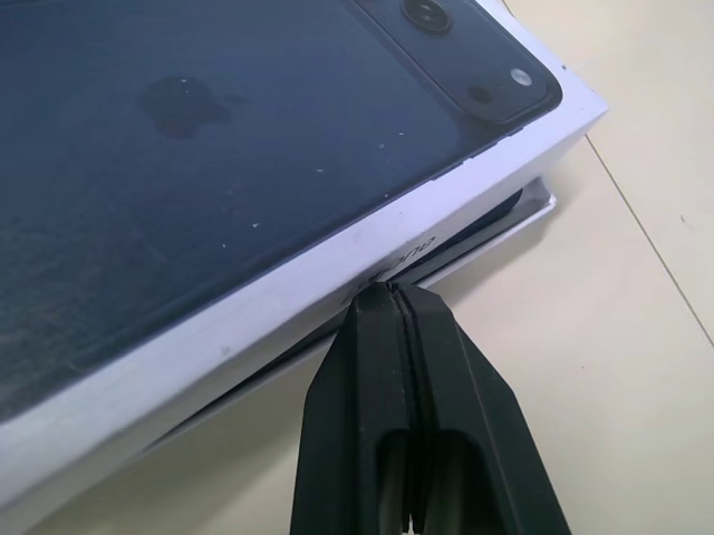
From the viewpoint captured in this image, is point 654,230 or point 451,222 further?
point 654,230

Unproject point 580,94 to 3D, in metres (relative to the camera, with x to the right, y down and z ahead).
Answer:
(0.067, -0.050, 0.126)

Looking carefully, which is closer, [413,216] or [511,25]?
[413,216]

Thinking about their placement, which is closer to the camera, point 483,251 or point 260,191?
point 260,191

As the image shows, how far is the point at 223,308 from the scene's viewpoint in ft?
0.242

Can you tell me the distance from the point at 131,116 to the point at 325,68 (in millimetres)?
45

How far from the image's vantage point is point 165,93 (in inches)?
3.50

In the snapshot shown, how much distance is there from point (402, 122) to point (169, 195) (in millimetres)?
55

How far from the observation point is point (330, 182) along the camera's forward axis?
89mm

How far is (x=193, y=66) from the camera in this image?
0.093 meters

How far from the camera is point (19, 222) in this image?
0.073m

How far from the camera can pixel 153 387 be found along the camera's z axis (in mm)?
67

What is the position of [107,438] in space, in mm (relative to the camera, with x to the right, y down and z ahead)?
(-36, 26, 65)

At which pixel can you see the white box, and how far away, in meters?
[538, 207], 0.158 meters

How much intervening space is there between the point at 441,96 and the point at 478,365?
0.071m

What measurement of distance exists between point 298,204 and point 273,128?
0.019 meters

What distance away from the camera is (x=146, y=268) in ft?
0.241

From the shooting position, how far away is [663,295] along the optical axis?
185mm
